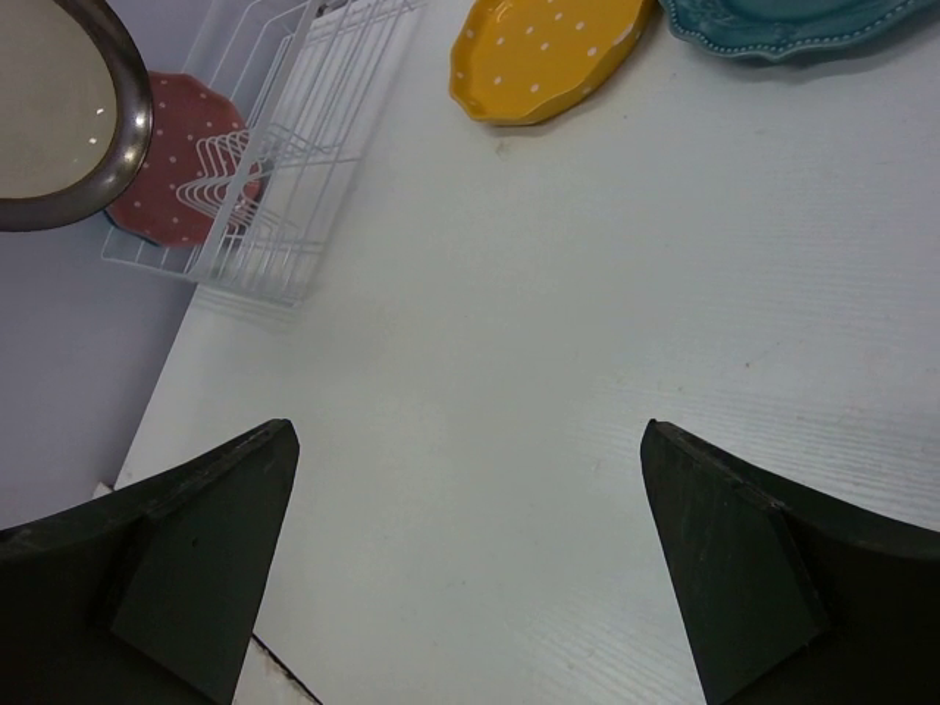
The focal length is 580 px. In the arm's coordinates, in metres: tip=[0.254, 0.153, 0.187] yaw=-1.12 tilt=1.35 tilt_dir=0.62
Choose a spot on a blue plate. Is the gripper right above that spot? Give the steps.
Blue plate: pixel (774, 30)
Where the gripper would land: (705, 520)
Offset right in the picture ≈ 0.091 m
Offset up in the picture ≈ 0.269 m
Picture right, in the arm's axes = (cos(yaw), sin(yaw)) = (cos(-1.12), sin(-1.12)) = (0.436, -0.900)
Picture up, in the arm's axes = (-sin(yaw), cos(yaw)) = (0.900, 0.436)
Move = offset right × picture right + offset up × picture up = 0.091 × (0.436, -0.900) + 0.269 × (0.900, 0.436) = (0.282, 0.035) m
New position = tip + move = (0.254, 0.153) + (0.282, 0.035) = (0.536, 0.188) m
Length of the move = √(0.282² + 0.035²) = 0.284 m
Lined up (within 0.02 m)? 0.284 ≥ 0.02, so no
